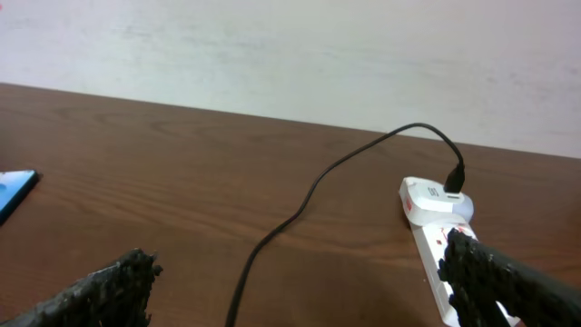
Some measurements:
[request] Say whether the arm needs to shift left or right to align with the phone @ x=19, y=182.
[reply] left
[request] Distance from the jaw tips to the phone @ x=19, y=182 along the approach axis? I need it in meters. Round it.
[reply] 0.25
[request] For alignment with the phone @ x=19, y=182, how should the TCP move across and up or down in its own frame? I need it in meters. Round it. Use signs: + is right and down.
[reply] [-0.34, 0.10]
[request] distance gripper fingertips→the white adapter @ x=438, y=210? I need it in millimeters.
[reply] 275
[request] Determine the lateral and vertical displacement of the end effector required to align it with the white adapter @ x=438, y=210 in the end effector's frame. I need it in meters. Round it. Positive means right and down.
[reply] [0.16, 0.11]
